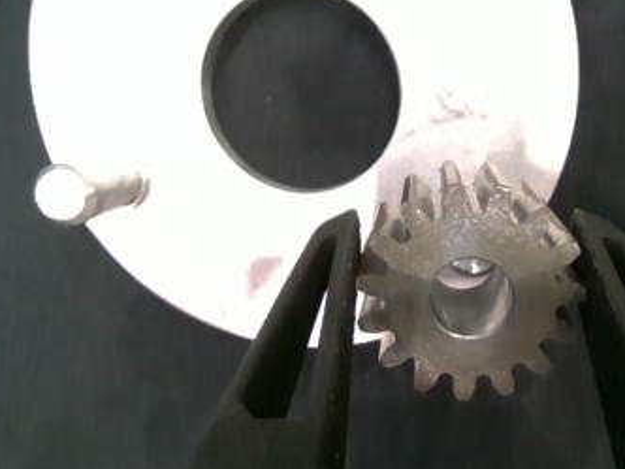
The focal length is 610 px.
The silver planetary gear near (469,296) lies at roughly 4.5 in from the camera.
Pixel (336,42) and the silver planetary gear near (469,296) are 3.1 in apart.
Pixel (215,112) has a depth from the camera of 6.7 in.
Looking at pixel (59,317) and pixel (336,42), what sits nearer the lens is pixel (336,42).
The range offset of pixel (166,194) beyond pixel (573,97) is 1.0 in.
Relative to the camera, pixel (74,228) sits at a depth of 7.4 in.
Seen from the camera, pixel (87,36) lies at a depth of 6.4 in.
